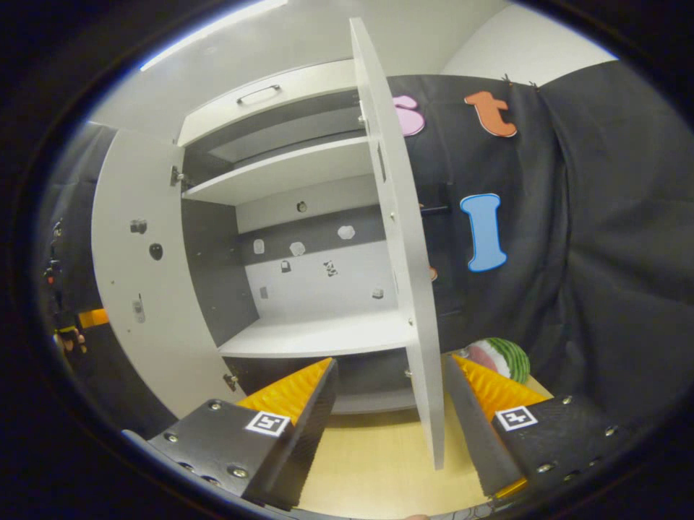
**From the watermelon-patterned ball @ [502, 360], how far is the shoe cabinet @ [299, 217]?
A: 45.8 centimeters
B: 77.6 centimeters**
B

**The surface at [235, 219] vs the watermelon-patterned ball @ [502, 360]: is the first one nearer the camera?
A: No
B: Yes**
A

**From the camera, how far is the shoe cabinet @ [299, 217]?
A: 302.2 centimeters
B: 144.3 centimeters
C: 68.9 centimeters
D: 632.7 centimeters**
C

